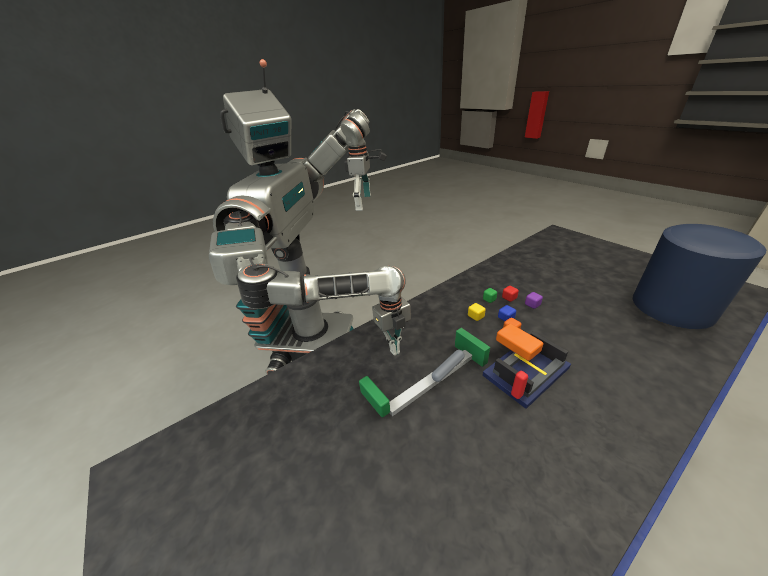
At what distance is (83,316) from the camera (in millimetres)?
2942

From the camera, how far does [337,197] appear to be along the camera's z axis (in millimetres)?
5255

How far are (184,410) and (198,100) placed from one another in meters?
4.257

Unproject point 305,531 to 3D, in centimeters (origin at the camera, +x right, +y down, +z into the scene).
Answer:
(-17.8, 55.3, 70.8)

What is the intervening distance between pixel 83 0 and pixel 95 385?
13.566ft

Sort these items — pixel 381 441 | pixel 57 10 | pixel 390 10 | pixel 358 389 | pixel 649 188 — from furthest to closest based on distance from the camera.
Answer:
pixel 390 10, pixel 649 188, pixel 57 10, pixel 358 389, pixel 381 441

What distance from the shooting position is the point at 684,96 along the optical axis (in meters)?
3.680

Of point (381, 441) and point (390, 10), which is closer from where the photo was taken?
point (381, 441)

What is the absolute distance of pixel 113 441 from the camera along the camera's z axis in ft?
6.100

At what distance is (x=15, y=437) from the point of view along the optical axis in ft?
6.331

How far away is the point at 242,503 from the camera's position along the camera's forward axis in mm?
764

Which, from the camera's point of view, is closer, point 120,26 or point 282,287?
point 282,287

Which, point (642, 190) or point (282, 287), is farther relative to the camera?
point (642, 190)

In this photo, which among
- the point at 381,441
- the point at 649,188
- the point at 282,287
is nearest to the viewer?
the point at 282,287

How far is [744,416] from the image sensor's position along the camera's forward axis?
1708 millimetres

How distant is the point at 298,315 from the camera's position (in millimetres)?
1556

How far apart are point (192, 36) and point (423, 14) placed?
155.83 inches

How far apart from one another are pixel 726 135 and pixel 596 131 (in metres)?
1.377

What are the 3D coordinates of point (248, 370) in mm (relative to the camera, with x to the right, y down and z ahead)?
(-974, 593, 2241)

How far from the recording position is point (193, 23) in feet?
12.906

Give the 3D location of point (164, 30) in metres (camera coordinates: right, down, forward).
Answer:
(-2.684, -3.149, 3.811)

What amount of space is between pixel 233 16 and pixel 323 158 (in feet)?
14.443

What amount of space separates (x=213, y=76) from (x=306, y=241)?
8.859 ft
